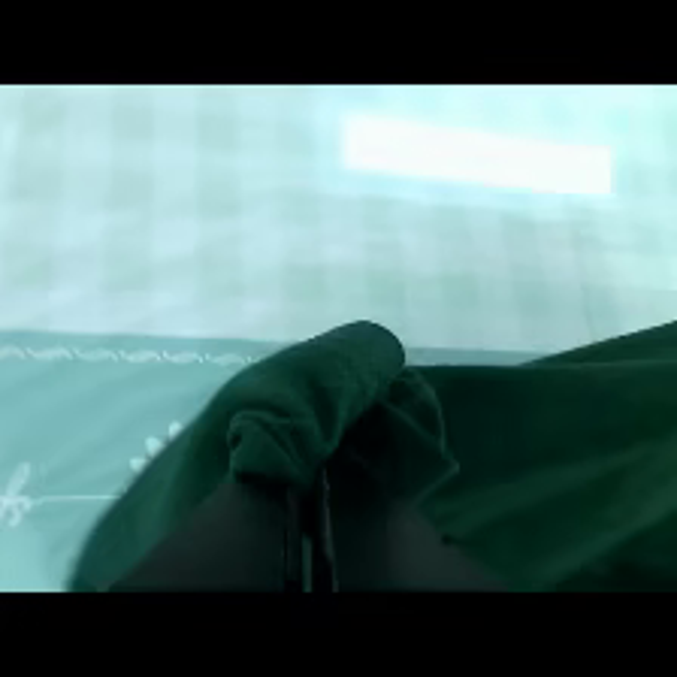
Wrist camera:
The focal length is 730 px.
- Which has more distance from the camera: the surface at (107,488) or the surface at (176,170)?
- My answer is the surface at (176,170).
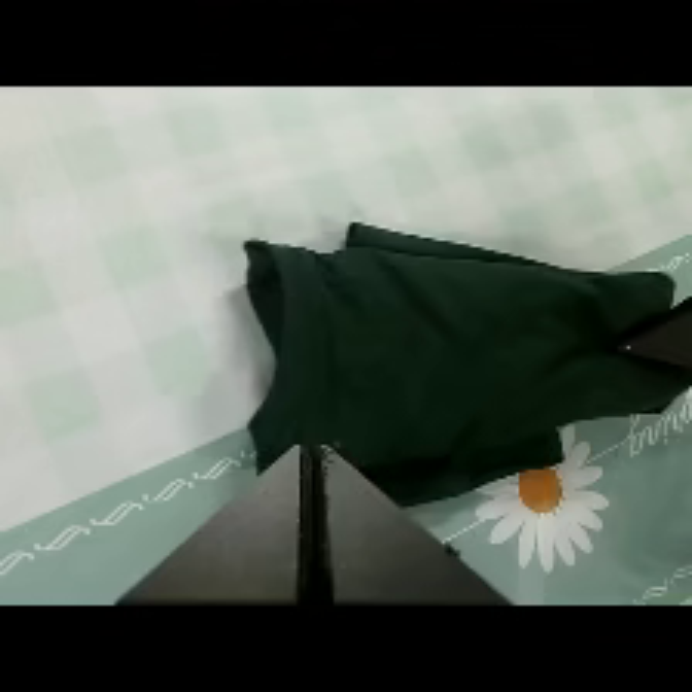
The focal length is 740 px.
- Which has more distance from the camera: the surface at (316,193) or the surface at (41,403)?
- My answer is the surface at (316,193).
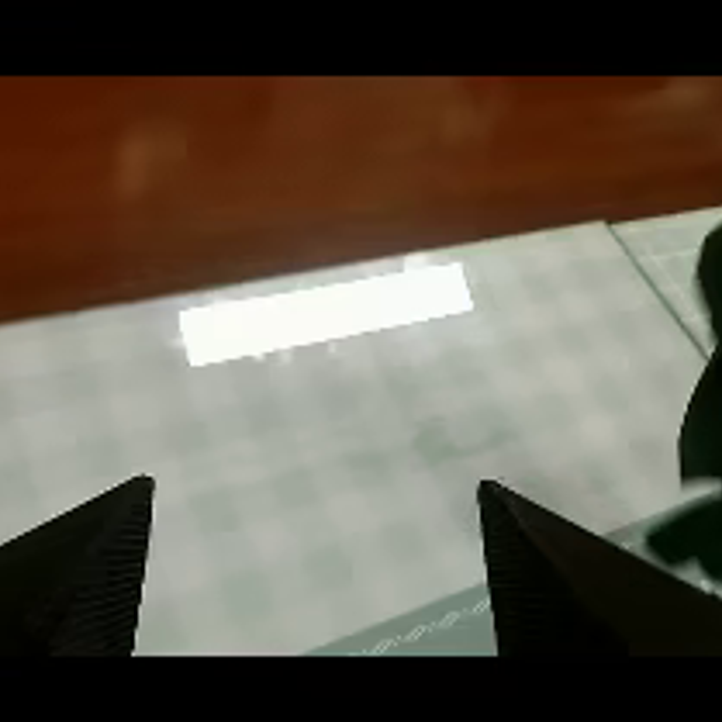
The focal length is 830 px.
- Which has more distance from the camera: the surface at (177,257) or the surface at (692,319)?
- My answer is the surface at (692,319).
